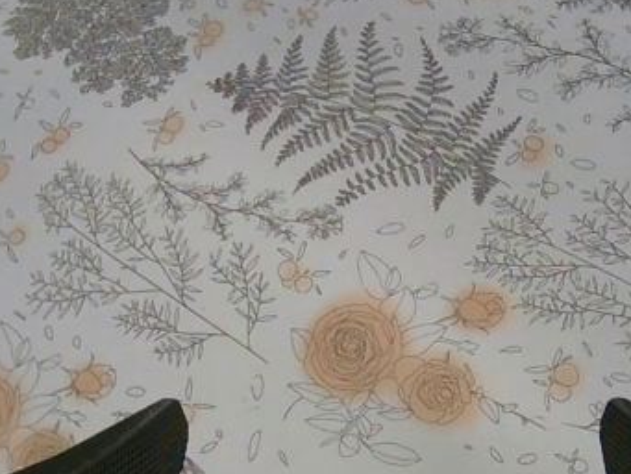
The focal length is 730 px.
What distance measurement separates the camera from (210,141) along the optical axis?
0.372 m

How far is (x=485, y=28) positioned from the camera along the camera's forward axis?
1.195 ft

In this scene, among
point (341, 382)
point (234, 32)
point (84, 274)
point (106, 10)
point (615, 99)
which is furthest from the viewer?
point (106, 10)

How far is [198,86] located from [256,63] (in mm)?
31

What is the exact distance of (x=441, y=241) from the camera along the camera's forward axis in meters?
0.318

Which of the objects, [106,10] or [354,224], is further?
[106,10]

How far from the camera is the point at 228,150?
0.367 meters

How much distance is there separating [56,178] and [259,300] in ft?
0.431

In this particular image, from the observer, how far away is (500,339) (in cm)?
29.1

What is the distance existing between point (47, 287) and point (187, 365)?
8.4 cm

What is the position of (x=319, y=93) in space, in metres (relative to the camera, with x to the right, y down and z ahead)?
(0.003, -0.070, 0.370)

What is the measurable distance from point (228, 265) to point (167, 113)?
95 mm

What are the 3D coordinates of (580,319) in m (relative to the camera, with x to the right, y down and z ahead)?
(0.108, 0.033, 0.287)

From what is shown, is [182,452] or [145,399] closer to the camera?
[182,452]

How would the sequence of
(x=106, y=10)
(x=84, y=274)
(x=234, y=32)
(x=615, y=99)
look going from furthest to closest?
(x=106, y=10), (x=234, y=32), (x=84, y=274), (x=615, y=99)

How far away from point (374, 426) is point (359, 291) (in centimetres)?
6.0

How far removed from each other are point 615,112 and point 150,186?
0.222 m

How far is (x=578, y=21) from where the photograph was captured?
354 millimetres

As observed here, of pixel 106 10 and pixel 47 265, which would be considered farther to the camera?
pixel 106 10

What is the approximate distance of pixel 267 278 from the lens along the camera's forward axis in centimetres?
33.0

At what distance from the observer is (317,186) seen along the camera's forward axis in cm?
34.5

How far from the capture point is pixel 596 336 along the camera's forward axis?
0.282m

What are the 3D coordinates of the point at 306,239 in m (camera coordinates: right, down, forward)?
(-0.004, 0.002, 0.334)
